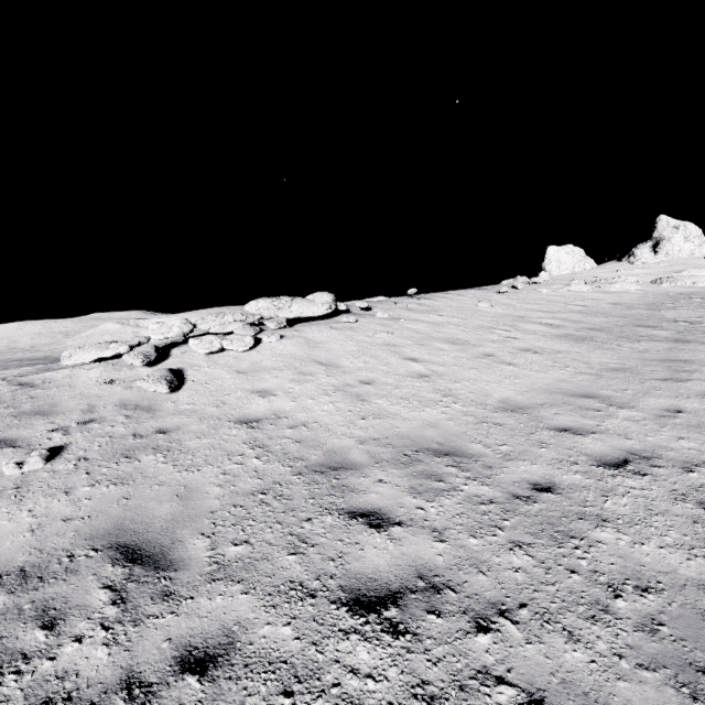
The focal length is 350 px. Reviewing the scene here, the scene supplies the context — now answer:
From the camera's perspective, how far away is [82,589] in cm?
308

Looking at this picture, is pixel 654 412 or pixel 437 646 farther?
pixel 654 412

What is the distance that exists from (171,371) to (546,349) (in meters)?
10.4

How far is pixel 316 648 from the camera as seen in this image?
2629 millimetres

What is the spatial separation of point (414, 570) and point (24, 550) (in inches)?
152

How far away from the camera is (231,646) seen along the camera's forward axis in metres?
2.64

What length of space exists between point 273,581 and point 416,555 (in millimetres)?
1390

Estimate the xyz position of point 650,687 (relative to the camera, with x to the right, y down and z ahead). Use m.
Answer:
(2.01, 2.27, 2.38)

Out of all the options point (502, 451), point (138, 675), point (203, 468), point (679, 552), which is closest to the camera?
point (138, 675)

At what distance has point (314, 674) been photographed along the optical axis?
2.46 meters

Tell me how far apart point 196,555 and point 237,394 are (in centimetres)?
423

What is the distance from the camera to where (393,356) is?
9703 millimetres

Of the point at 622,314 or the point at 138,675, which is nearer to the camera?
the point at 138,675

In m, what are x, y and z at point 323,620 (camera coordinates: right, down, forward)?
(-0.23, 2.16, 2.84)

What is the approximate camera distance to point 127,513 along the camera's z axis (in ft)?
13.3

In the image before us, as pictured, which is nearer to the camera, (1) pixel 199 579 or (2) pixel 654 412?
(1) pixel 199 579

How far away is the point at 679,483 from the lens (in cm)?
456

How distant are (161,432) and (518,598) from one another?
5.59 m

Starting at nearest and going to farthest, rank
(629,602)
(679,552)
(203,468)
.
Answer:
(629,602), (679,552), (203,468)

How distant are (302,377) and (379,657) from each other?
600 cm

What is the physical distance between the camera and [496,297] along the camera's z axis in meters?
17.5

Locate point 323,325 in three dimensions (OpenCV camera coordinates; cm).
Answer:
(-101, -93, 1220)

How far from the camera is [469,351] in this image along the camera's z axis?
10258 millimetres
